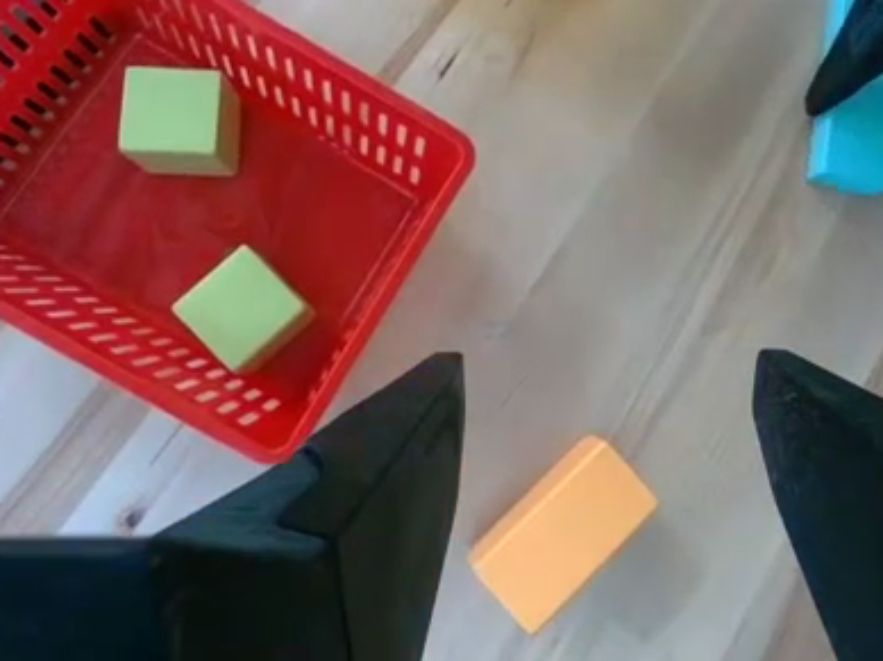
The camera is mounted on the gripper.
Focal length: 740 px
Q: Approaching the light yellow-green block located at (241, 310) to sweep it apart from the orange block located at (564, 528): come at it from the left or right, in camera terms?
a: right
b: left
A: a
Q: To approach the light yellow-green block located at (241, 310) from the side facing the orange block located at (564, 528), do I come in from the left or right, in the camera view?
a: right
b: left
A: a
Q: If the photo were flipped upside down, which of the light yellow-green block located at (241, 310) or the orange block located at (564, 528) would end up nearer the bottom edge?
a: the light yellow-green block
b: the orange block
A: a
